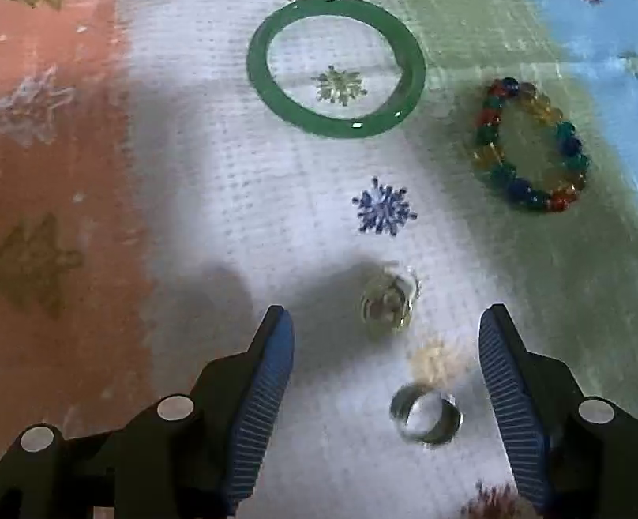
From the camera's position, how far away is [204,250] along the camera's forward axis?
163 millimetres

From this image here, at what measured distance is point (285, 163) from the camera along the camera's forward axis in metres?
0.177

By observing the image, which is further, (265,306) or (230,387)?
(265,306)

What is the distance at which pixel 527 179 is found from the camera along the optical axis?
193 mm

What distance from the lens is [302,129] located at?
7.18 inches

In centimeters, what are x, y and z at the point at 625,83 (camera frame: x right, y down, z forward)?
(17.7, -9.9, 22.7)

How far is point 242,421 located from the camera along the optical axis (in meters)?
0.086

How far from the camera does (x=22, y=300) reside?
146 mm

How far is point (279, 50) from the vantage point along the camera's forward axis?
0.192 meters

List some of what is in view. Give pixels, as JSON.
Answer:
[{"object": "silver ring", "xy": [425, 413]}, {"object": "clear gem ring", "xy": [389, 302]}, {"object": "green bangle", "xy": [336, 65]}, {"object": "multicoloured bead bracelet", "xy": [528, 144]}]

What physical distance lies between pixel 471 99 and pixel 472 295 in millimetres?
92

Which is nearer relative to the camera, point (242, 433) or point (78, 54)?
point (242, 433)

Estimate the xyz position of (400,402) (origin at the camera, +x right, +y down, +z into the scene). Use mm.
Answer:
(26, 49, 158)

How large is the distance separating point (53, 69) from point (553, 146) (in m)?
0.226

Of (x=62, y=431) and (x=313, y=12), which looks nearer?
(x=62, y=431)

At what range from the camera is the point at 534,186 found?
0.631 feet

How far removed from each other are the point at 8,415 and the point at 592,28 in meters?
0.347

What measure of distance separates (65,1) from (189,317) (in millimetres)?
157
